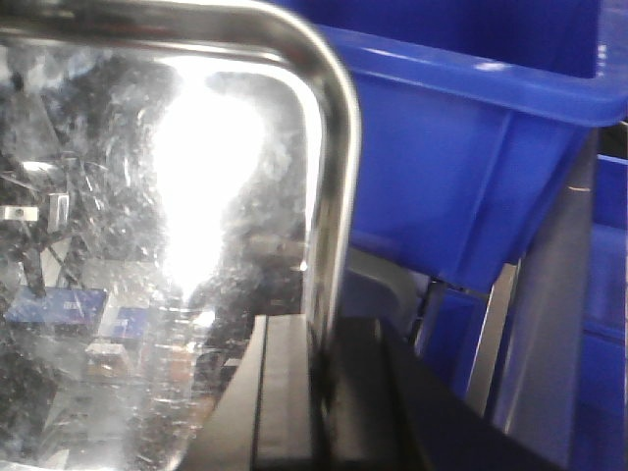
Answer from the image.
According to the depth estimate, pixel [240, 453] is 0.075 m from the camera.
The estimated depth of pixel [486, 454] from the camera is 0.066 m.
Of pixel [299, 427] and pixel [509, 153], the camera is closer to pixel [299, 427].
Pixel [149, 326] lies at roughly 0.156 m from the camera.
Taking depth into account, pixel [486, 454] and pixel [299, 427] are 0.029 m apart.
